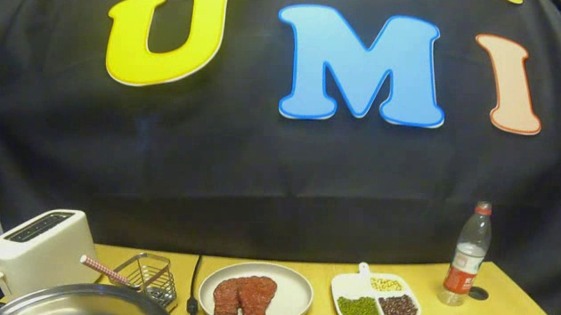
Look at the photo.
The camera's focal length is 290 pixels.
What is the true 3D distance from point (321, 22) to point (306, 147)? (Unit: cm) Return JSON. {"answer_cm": 32.6}
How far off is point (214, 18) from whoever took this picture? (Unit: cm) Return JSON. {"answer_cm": 55.9}
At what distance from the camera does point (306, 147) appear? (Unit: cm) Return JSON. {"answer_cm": 59.3}
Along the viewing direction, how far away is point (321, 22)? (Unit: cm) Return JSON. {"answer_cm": 57.4}
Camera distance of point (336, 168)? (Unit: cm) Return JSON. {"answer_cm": 59.3}
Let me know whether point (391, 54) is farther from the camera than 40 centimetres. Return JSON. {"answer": true}
